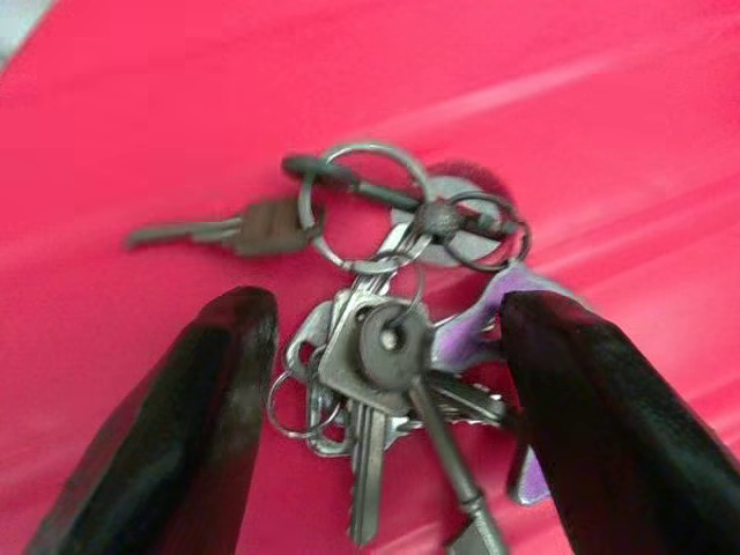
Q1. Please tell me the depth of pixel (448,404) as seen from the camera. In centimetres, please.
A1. 11cm

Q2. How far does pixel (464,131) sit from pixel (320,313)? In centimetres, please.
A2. 6cm

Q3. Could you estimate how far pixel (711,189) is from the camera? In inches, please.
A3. 5in

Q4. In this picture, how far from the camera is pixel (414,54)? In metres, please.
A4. 0.13m

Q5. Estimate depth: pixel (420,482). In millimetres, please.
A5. 111mm

